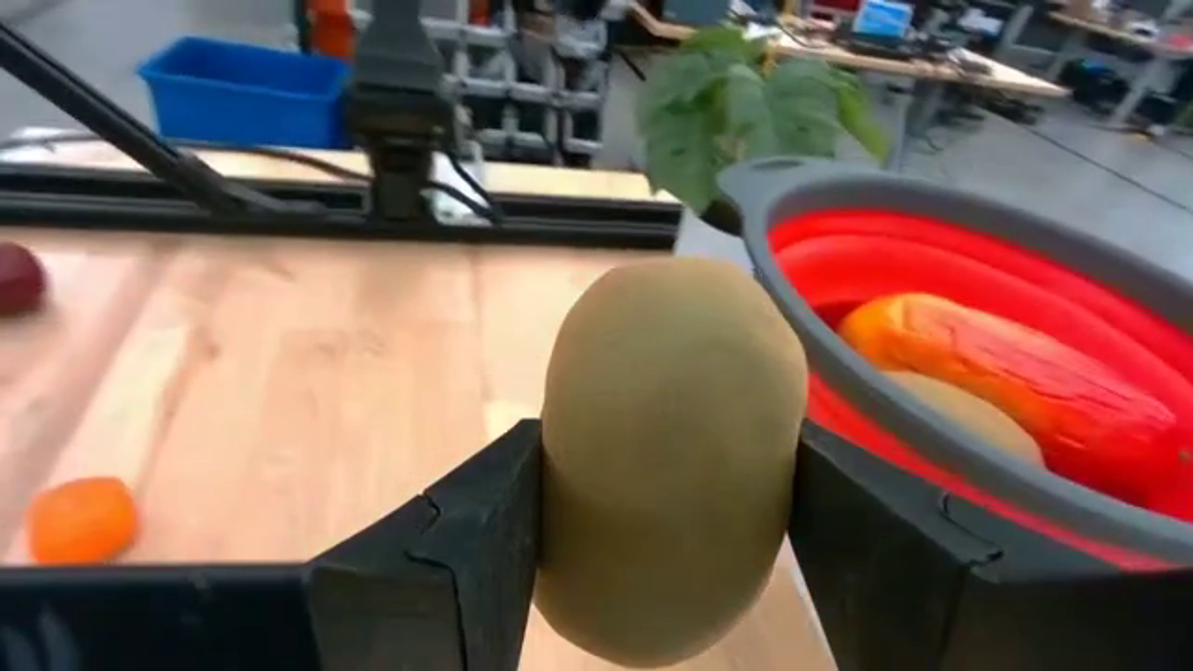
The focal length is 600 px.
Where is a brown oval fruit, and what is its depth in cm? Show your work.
Position in the image: (671, 457)
Edge pixels: (543, 443), (792, 482)
Size in the image = √((792 − 543)² + (482 − 443)²) = 252 px
Physical size ≈ 3.8 cm
Depth = focal length × physical size ÷ size in the image = 600 × 3.8 ÷ 252 = 9.0 cm
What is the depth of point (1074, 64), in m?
4.702
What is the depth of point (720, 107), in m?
0.429
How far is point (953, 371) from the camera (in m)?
0.221
